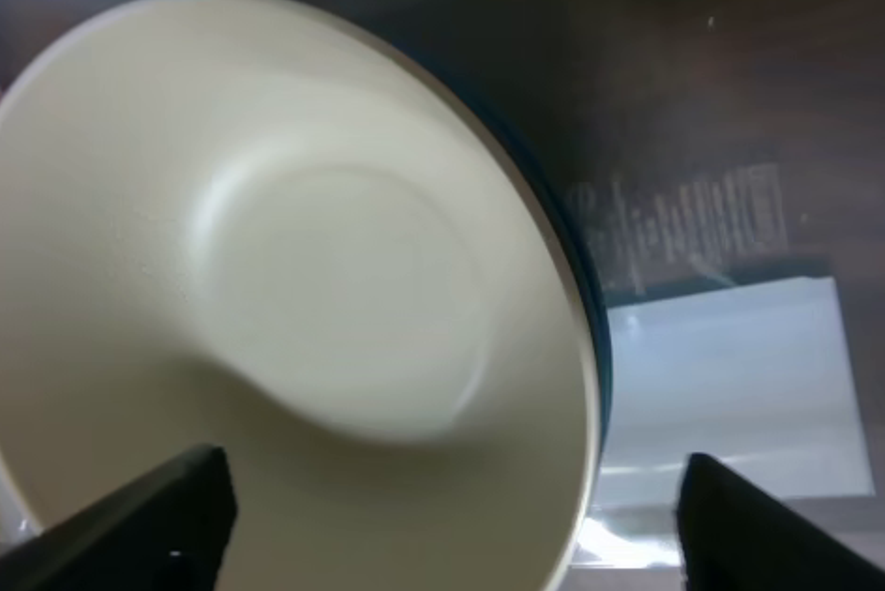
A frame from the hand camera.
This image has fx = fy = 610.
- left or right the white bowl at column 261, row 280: Left
